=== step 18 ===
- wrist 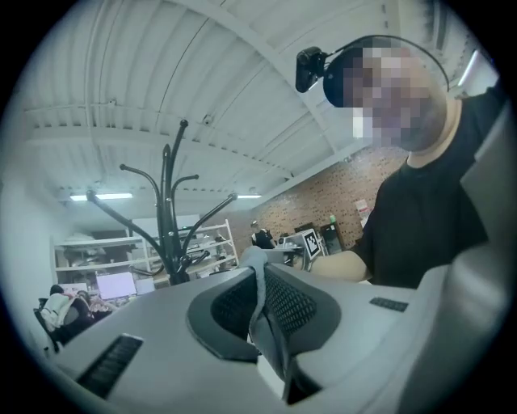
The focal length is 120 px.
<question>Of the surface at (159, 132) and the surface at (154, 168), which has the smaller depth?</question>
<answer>the surface at (159, 132)</answer>
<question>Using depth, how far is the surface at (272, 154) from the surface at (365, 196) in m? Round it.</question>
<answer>around 2.5 metres</answer>
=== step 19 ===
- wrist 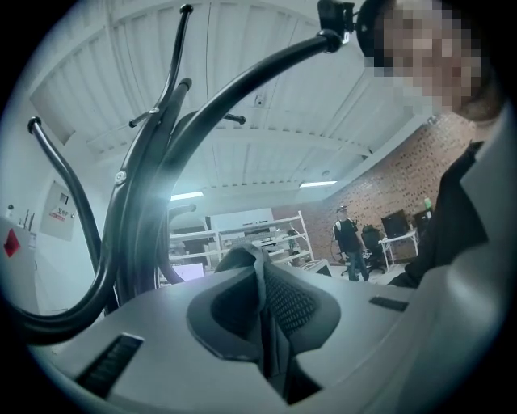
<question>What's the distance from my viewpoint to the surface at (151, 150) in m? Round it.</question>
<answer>around 0.1 metres</answer>
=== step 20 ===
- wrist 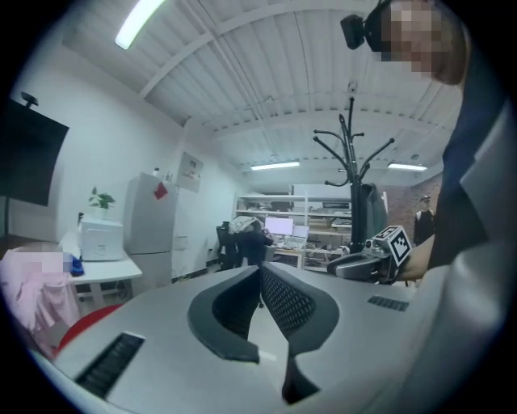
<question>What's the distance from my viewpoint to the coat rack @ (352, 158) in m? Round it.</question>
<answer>around 0.4 metres</answer>
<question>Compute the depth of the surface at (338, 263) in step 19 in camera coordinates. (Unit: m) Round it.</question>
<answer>around 3.6 metres</answer>
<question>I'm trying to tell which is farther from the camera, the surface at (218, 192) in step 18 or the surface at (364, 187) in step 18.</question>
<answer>the surface at (218, 192) in step 18</answer>
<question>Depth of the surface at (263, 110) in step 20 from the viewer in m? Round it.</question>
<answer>around 1.7 metres</answer>
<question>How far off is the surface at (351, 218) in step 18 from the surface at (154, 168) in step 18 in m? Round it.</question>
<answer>around 4.5 metres</answer>
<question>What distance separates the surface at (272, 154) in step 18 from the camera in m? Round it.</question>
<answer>around 2.6 metres</answer>
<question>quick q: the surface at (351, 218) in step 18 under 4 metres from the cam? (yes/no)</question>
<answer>yes</answer>
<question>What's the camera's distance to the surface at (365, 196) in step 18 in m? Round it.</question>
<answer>around 2.5 metres</answer>
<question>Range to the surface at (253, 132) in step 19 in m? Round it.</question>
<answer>around 1.6 metres</answer>
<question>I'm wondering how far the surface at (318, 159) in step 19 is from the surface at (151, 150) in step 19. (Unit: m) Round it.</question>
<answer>around 3.0 metres</answer>
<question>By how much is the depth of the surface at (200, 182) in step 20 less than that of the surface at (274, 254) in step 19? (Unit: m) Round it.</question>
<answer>0.3 metres</answer>
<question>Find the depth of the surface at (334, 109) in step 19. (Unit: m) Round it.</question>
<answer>around 1.4 metres</answer>
